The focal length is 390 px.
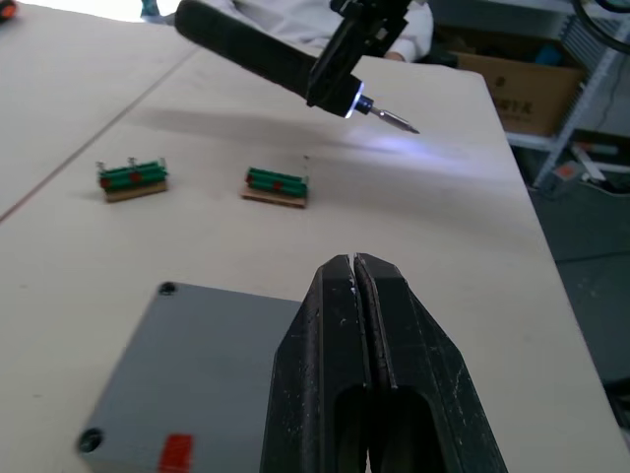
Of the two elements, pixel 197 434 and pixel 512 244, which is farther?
pixel 512 244

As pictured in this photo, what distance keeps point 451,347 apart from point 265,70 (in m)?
0.337

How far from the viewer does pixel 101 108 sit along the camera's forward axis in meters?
0.380

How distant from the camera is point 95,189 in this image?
0.966ft

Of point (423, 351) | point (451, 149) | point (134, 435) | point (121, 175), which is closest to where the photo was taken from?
point (423, 351)

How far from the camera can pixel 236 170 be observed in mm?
328

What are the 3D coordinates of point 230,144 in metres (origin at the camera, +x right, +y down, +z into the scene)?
(-0.077, -0.083, 0.356)

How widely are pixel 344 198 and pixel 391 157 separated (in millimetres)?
82

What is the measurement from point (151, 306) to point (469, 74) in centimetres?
53.9

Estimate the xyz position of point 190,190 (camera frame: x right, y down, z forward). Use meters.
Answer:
(-0.098, -0.035, 0.305)

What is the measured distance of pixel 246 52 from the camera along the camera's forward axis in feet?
1.121

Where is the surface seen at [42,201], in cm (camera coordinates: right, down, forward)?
(-19.7, -2.4, 27.9)

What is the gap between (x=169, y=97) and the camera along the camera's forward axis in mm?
412

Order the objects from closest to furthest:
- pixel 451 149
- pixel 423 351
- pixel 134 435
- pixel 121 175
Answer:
pixel 423 351, pixel 134 435, pixel 121 175, pixel 451 149

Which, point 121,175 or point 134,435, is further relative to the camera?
point 121,175

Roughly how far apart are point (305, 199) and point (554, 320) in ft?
0.627

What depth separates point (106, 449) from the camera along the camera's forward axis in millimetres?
125

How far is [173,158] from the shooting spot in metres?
0.334

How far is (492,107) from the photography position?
1.552 feet

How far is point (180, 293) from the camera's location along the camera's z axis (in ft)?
0.560

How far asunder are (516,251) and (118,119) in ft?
1.211

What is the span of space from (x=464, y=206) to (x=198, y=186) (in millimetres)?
218

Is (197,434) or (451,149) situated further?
(451,149)
